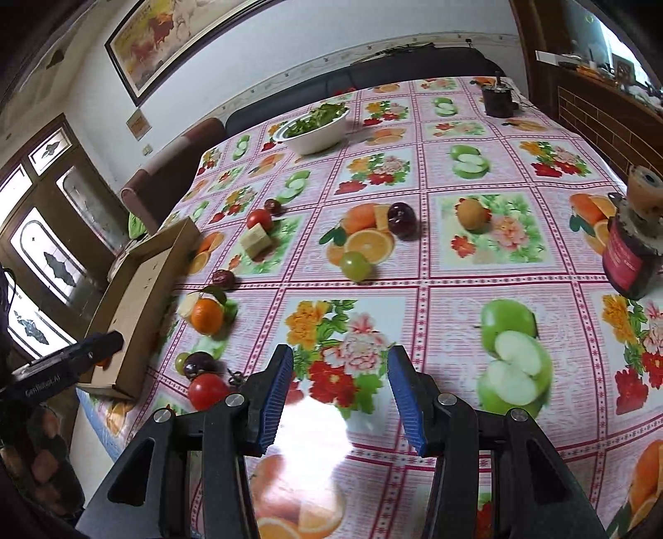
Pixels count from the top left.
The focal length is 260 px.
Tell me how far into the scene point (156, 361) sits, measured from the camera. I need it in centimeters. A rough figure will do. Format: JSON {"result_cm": 23}
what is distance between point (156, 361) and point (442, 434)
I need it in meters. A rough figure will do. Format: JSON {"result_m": 0.29}
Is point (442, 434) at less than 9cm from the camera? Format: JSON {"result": true}
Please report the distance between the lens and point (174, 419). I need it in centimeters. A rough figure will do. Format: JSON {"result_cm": 6}
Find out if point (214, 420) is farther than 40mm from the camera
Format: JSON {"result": true}
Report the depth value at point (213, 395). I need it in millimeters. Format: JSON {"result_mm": 151}
